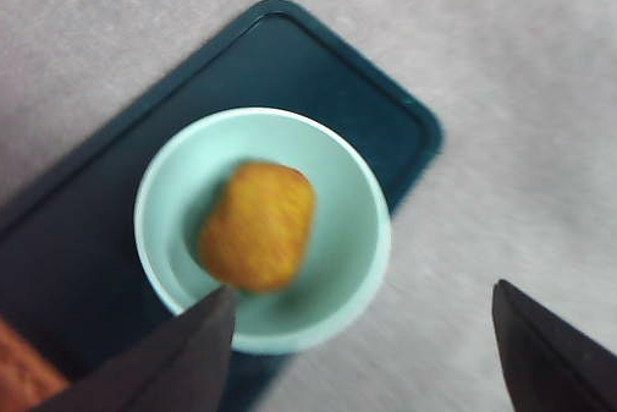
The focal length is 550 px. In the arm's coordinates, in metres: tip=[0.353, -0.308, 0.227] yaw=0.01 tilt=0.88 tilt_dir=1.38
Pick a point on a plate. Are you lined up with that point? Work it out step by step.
Plate: pixel (313, 56)
Where the gripper would land if lowered straight down: (284, 399)
Gap right in the image ≈ 0.005 m
Gap up in the image ≈ 0.221 m
Image right, in the arm's axes = (cos(yaw), sin(yaw)) = (cos(0.01), sin(0.01)) = (1.000, 0.010)
Image up, in the arm's axes = (-sin(yaw), cos(yaw)) = (-0.010, 1.000)
Move = gap right × image right + gap up × image up = 0.005 × (1.000, 0.010) + 0.221 × (-0.010, 1.000) = (0.003, 0.221) m
Target = tip + move = (0.353, -0.308) + (0.003, 0.221) = (0.356, -0.087) m
Length of the move = √(0.003² + 0.221²) = 0.221 m
Lined up (within 0.02 m)? 0.221 ≥ 0.02, so no
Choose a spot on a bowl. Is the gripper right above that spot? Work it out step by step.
Bowl: pixel (343, 177)
Where the gripper would land if lowered straight down: (284, 399)
Gap right in the image ≈ 0.022 m
Gap up in the image ≈ 0.110 m
Image right, in the arm's axes = (cos(yaw), sin(yaw)) = (cos(0.01), sin(0.01)) = (1.000, 0.010)
Image up, in the arm's axes = (-sin(yaw), cos(yaw)) = (-0.010, 1.000)
Move = gap right × image right + gap up × image up = 0.022 × (1.000, 0.010) + 0.110 × (-0.010, 1.000) = (0.021, 0.110) m
Target = tip + move = (0.353, -0.308) + (0.021, 0.110) = (0.374, -0.198) m
Length of the move = √(0.021² + 0.110²) = 0.112 m
Lined up (within 0.02 m)? 0.112 ≥ 0.02, so no
